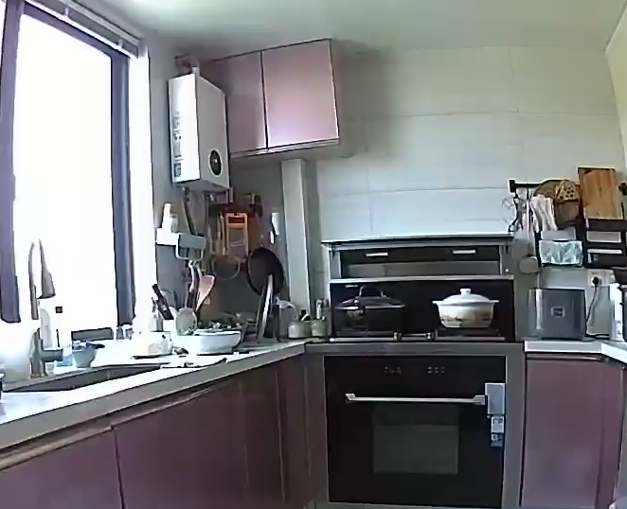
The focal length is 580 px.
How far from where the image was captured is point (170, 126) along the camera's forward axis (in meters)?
2.69

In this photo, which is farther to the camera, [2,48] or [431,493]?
[431,493]

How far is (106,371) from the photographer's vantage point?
68.25 inches

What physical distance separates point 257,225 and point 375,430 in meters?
1.27

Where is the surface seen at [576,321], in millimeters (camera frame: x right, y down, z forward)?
(1107, 220, 2276)

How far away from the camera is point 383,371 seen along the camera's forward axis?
2.38 m

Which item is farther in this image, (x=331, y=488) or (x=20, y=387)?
(x=331, y=488)

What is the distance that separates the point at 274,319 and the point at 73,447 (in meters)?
1.79

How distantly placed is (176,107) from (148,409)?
182.6cm

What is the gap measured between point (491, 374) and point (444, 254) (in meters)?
0.74

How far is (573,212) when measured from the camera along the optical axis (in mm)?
2699

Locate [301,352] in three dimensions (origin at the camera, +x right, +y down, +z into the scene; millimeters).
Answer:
(-50, 412, 2419)

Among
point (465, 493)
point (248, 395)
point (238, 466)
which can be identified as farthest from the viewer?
point (465, 493)

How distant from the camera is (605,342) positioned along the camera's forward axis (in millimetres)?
2166

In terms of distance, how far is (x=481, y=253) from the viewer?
9.106ft

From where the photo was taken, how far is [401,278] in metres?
2.77

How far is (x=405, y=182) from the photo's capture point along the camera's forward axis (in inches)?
117.31

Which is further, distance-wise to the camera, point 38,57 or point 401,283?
point 401,283

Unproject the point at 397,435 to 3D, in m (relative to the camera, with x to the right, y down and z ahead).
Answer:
(0.361, 0.751, 2.347)

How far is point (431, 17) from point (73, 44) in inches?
62.76

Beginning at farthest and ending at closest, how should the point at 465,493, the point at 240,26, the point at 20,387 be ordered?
the point at 240,26 → the point at 465,493 → the point at 20,387

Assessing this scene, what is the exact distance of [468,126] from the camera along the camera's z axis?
2914 mm

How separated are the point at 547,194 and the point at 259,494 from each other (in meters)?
1.98
